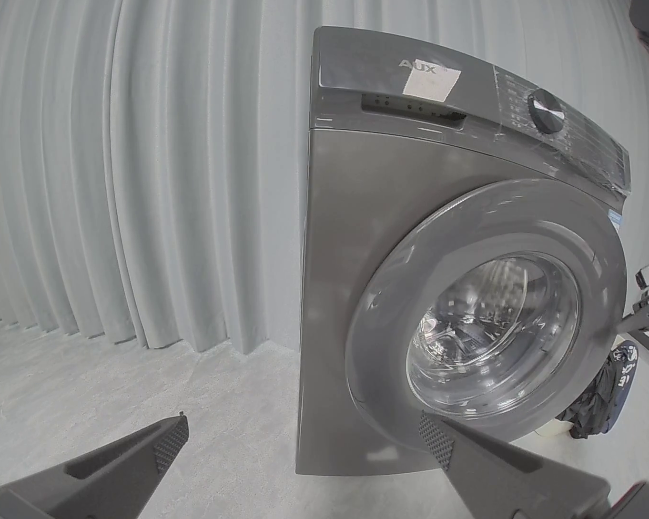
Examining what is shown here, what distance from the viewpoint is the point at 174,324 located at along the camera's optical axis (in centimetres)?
88.9

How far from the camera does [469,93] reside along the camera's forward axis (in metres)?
0.234

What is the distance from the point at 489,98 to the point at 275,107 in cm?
62.4

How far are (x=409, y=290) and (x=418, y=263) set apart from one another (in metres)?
0.036

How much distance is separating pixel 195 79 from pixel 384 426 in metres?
1.031

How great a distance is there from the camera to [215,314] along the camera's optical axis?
908 millimetres

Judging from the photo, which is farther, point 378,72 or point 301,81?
point 301,81

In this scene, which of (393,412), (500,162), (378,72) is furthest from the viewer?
(393,412)

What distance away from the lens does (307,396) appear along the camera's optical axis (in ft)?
1.200

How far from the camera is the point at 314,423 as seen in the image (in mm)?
391

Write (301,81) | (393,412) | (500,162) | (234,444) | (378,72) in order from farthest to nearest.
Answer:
(301,81)
(234,444)
(393,412)
(500,162)
(378,72)

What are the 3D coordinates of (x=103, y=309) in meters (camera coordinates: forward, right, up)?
(0.770, -0.903, -0.179)

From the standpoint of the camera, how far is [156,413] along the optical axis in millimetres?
573

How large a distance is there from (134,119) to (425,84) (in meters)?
0.864

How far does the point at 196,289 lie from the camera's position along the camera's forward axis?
2.711 feet

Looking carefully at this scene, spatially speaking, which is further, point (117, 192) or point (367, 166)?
point (117, 192)

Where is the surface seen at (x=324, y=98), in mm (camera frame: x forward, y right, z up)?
(237, 3, 166)

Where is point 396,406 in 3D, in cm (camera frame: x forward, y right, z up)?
(35.7, 12.3, -23.7)

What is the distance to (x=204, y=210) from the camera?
0.786 meters

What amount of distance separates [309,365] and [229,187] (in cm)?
60.7

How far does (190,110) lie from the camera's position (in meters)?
0.662

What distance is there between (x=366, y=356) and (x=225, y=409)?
23.60 inches

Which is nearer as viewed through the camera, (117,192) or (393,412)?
(393,412)
